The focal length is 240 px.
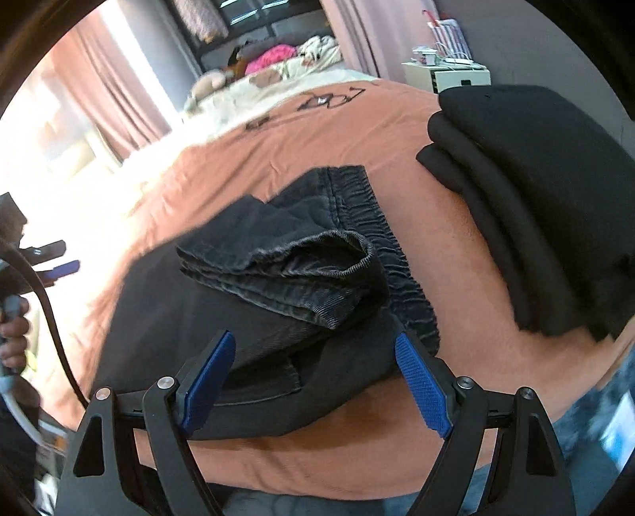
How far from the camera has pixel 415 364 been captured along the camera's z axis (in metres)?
0.081

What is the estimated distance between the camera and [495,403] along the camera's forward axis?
5.4cm

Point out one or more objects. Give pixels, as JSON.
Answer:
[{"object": "gathered elastic waistband", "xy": [369, 222]}, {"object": "pants", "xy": [258, 337]}, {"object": "hemmed cuffs", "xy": [302, 274]}]

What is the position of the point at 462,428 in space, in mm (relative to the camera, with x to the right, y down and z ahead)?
(38, 42, 46)

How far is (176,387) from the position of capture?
0.062 metres

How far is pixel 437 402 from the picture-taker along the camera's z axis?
0.060 m

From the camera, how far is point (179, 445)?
0.134ft

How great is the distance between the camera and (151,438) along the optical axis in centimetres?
4.0

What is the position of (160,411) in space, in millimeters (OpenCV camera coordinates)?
(-43, 40, 50)

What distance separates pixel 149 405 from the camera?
0.051 m

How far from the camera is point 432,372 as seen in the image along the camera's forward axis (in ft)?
0.232
